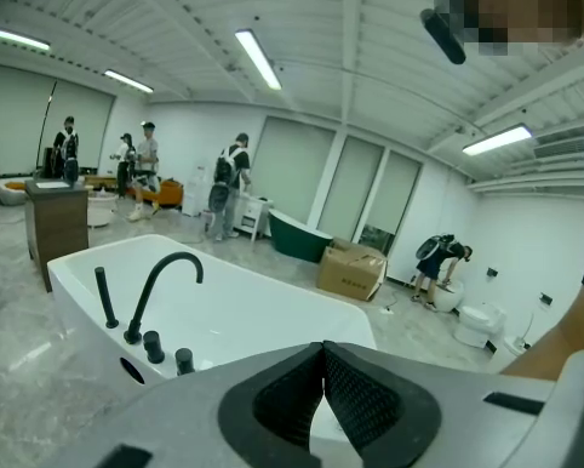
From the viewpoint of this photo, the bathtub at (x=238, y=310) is 1.03 m away.
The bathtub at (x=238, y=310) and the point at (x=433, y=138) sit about 3.81 m from each other.
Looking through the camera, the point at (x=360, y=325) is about 0.84 m away.
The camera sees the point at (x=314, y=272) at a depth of 2.78 m.
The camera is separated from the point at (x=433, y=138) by 2.51 m.
